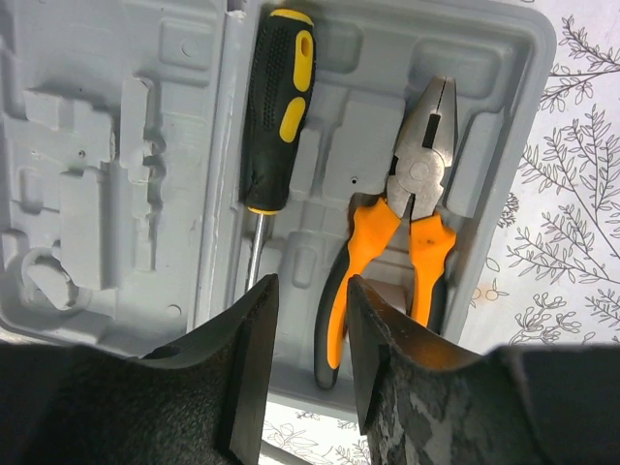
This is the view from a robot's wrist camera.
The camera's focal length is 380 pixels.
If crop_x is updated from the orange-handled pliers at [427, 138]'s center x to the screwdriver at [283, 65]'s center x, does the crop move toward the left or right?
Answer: left
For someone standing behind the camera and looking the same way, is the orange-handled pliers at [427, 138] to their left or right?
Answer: right
